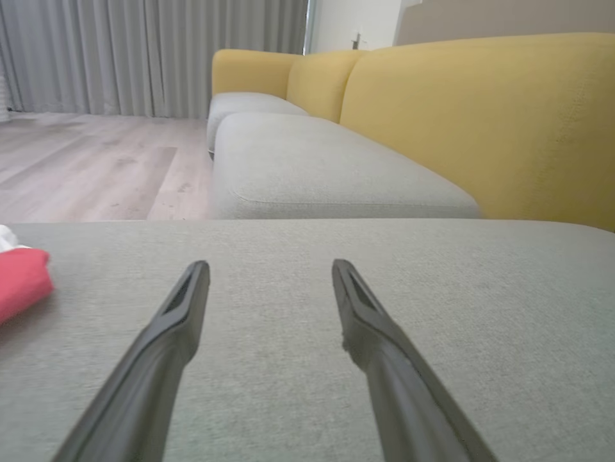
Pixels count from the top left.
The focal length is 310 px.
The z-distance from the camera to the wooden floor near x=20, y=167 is 145 centimetres.
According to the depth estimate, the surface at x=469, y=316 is 25 centimetres from the camera.
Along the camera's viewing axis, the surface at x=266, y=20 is 313 centimetres out.
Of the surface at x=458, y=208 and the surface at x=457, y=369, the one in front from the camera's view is the surface at x=457, y=369.
